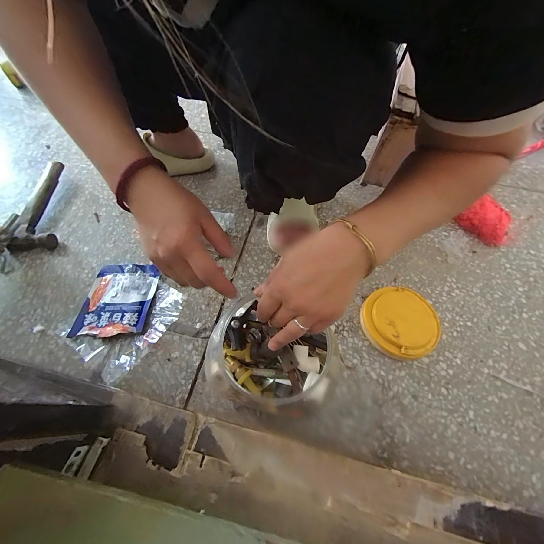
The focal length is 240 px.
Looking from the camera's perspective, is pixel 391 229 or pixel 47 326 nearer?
pixel 391 229

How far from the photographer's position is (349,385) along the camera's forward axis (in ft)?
1.176

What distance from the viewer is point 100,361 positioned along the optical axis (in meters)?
0.359

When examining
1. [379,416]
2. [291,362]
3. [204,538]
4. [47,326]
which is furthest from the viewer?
[47,326]

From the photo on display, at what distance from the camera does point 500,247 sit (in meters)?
0.499

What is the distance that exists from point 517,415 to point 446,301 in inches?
7.14

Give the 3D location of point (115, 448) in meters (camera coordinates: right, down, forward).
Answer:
(-0.133, 0.150, 0.205)

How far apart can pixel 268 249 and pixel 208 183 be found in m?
0.245

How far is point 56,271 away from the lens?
0.436 metres

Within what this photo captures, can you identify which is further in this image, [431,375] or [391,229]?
[431,375]

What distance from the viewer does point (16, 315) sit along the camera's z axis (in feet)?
1.290

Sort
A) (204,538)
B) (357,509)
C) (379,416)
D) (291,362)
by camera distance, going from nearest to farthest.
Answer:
(204,538) → (357,509) → (291,362) → (379,416)

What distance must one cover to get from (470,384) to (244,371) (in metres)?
0.347

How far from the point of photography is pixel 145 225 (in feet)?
0.753

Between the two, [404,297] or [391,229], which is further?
[404,297]

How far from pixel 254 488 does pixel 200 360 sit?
0.200 m

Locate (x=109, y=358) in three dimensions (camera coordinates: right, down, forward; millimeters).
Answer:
(-244, 130, 362)

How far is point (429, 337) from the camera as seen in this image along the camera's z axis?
37.6 cm

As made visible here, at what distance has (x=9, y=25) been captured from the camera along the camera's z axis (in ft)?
0.626

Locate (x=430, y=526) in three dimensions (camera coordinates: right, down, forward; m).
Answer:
(0.129, 0.207, 0.196)

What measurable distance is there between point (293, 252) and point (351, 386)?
0.816 feet

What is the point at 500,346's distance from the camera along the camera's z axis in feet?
1.304

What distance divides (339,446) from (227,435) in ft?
0.585
